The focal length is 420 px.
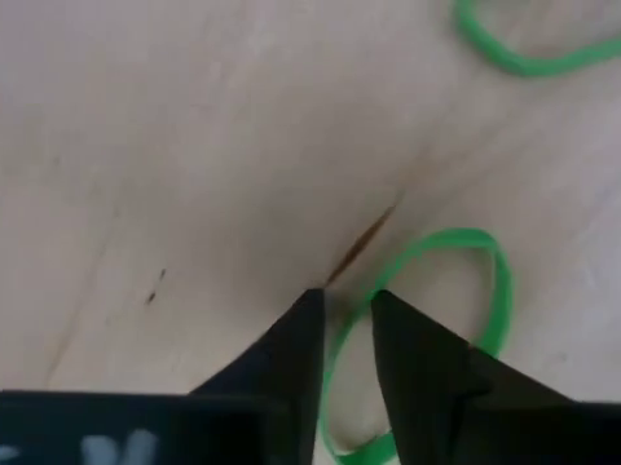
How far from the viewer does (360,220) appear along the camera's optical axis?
9.2 cm

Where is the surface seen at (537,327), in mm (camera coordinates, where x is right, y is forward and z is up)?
(52, 96, -22)

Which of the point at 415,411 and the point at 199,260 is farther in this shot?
the point at 199,260

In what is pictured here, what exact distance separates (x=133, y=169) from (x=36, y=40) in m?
0.031

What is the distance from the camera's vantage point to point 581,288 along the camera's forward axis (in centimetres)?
9.4

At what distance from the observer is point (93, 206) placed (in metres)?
0.090

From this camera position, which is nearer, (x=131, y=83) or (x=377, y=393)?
(x=131, y=83)

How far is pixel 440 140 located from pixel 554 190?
0.089 ft

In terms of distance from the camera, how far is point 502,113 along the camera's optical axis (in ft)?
0.282

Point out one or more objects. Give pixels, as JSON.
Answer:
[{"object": "green band", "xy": [467, 277]}]

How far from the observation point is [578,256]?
92mm

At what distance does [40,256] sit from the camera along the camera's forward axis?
0.093 metres

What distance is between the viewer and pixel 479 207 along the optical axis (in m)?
0.091

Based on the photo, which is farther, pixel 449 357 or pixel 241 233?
pixel 241 233

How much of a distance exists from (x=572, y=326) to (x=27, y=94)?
0.421 feet

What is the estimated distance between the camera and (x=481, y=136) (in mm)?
87

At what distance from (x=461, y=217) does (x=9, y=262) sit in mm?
103

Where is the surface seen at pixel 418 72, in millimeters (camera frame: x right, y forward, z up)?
(21, 84, 32)
